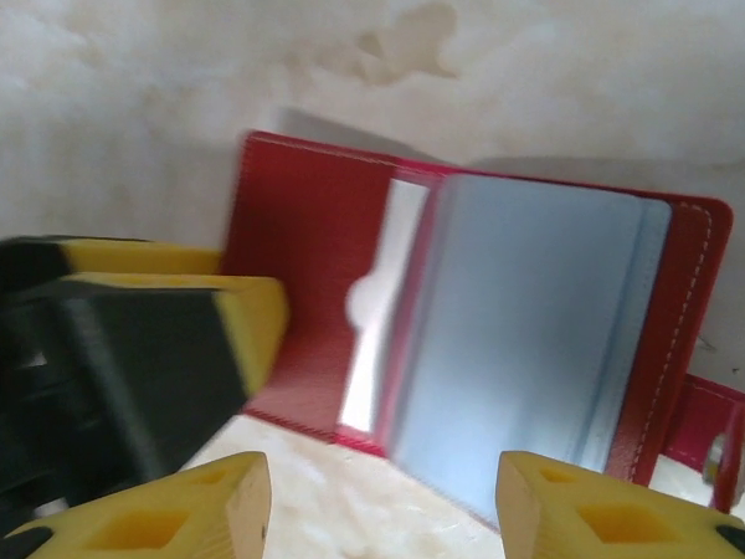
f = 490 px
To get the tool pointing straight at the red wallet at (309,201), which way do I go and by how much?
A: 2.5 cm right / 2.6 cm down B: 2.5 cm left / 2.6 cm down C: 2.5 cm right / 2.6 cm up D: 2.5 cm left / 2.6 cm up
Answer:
D
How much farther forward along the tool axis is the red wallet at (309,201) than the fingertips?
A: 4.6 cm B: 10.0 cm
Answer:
B
